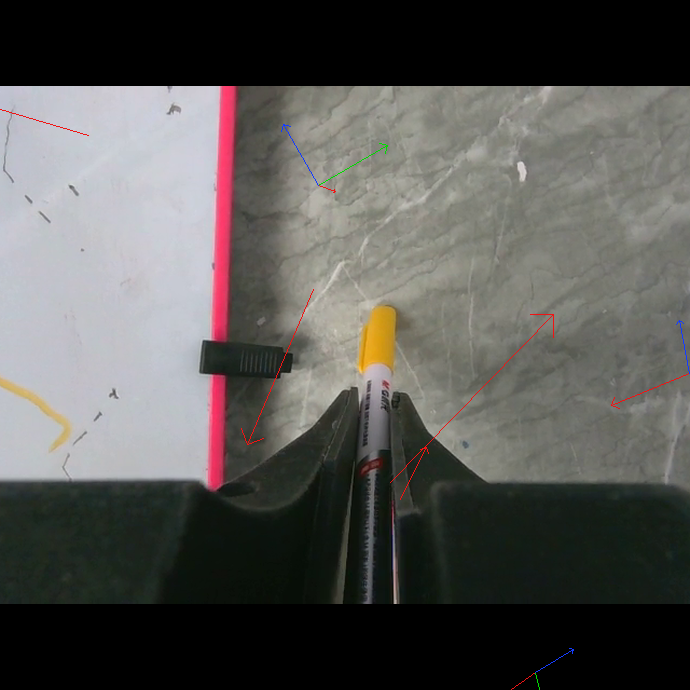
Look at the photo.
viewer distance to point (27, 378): 18 cm
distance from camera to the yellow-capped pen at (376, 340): 18 cm
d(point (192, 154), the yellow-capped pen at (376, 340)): 10 cm
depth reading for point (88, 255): 18 cm
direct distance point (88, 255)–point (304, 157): 9 cm
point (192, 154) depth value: 19 cm
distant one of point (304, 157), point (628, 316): Point (304, 157)
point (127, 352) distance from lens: 19 cm
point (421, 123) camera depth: 19 cm
